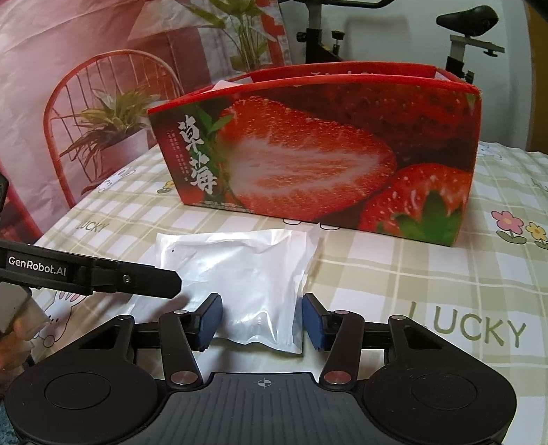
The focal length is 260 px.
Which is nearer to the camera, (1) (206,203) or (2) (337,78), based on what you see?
(2) (337,78)

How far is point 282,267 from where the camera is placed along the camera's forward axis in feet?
0.529

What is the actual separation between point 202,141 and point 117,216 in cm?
20.8

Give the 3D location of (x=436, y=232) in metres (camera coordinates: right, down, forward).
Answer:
(0.132, 0.006, 0.182)

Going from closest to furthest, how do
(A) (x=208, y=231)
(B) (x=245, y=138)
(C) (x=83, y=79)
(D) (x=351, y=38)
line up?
(B) (x=245, y=138)
(A) (x=208, y=231)
(C) (x=83, y=79)
(D) (x=351, y=38)

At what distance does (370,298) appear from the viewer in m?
0.165

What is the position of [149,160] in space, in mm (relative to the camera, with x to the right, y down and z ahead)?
(-279, -145, 530)

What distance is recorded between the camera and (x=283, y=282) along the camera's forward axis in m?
0.151

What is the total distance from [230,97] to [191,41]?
660mm

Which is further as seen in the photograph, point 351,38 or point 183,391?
point 351,38

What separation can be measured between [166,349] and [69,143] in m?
0.674

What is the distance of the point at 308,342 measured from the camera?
0.134 m

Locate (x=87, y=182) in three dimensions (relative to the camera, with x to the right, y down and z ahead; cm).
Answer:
(-48.2, -11.3, 54.8)

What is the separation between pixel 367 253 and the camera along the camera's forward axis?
19.9cm

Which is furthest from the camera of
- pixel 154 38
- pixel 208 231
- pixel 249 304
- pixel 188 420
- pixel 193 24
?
pixel 193 24

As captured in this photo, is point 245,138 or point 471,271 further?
point 245,138

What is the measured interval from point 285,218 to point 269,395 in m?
0.210

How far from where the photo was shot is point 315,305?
0.382 feet

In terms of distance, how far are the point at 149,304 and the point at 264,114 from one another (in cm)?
17.0

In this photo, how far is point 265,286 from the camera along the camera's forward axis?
151 mm

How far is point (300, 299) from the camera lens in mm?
144

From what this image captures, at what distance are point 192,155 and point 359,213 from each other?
175mm

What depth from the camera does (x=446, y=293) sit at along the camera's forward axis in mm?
150
